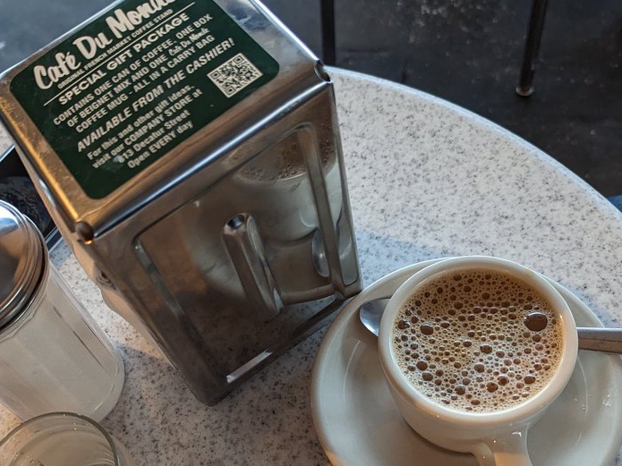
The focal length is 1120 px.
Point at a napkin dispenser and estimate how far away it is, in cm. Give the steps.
Pixel: (193, 170)
Edges: (116, 3), (274, 353)
Span in pixels = sqrt((274 - 116)**2 + (353 - 3)**2) = 384 px
True span ~ 16.2 cm
Depth = focal length * true span / span in pixels = 1120 * 16.2 / 384 = 47.2 cm
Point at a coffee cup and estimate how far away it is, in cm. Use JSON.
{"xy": [478, 359], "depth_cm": 52.0}
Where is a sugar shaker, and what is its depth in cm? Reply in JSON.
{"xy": [0, 309], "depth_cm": 48.4}
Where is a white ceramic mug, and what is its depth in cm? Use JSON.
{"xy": [481, 419], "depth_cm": 48.4}
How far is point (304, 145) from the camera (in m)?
0.475
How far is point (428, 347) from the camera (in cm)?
52.2
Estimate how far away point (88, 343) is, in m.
0.577
